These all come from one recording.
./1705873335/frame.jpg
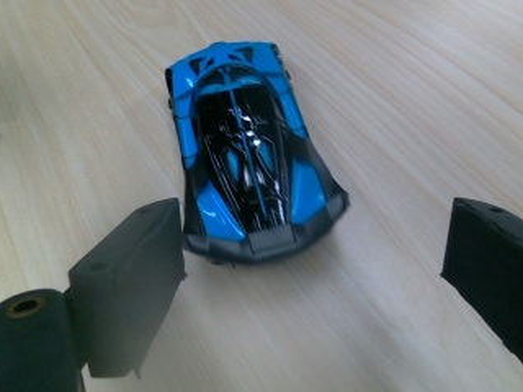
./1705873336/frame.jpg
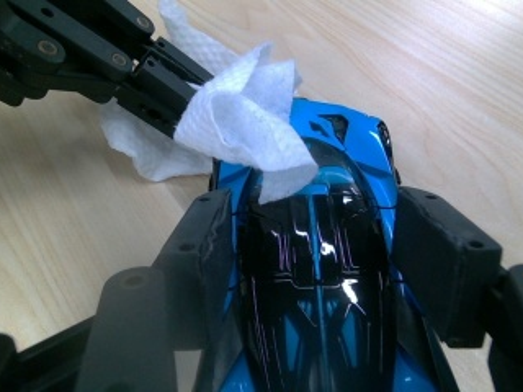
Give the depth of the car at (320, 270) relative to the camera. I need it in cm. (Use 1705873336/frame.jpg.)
9.2 centimetres.
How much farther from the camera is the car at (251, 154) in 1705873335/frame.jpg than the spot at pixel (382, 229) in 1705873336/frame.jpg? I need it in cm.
5.8 centimetres.
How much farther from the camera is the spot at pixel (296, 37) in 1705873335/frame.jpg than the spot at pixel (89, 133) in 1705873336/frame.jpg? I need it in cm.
6.3 centimetres.
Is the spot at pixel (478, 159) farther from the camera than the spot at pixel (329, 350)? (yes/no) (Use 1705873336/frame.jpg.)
Yes.
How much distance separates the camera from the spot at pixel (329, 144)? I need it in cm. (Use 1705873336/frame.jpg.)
13.0 centimetres.
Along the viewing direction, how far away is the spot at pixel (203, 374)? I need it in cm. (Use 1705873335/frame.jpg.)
14.5 centimetres.
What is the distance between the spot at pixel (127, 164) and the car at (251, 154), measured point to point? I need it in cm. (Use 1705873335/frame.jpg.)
8.3 centimetres.
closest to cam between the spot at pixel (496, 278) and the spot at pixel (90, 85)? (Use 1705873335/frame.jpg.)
The spot at pixel (496, 278).
